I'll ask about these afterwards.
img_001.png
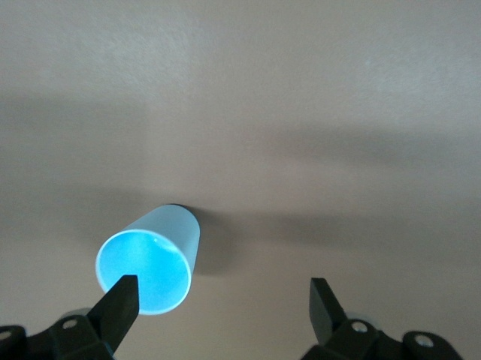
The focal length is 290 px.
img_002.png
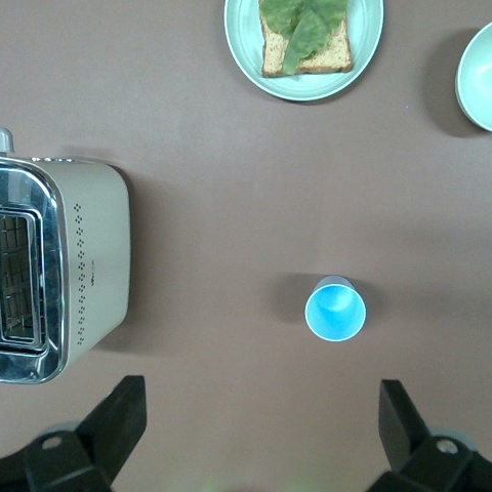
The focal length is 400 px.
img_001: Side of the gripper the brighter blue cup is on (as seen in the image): left
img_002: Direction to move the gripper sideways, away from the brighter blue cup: left.
